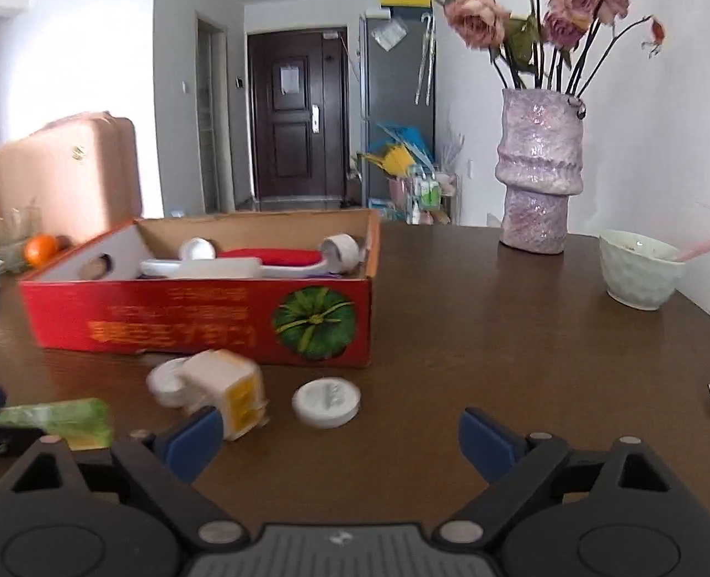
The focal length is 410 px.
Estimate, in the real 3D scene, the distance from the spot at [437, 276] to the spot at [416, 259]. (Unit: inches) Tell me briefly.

The straight-line distance between the spot at [437, 276] and the spot at [416, 259] is 2.5in.

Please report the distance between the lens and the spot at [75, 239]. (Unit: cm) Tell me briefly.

The z-distance from the camera to the spot at [75, 239] is 60.2cm.

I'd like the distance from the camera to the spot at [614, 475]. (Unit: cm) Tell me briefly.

The spot at [614, 475] appears at a camera distance of 6.5cm.

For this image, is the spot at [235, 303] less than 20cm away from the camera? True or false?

false

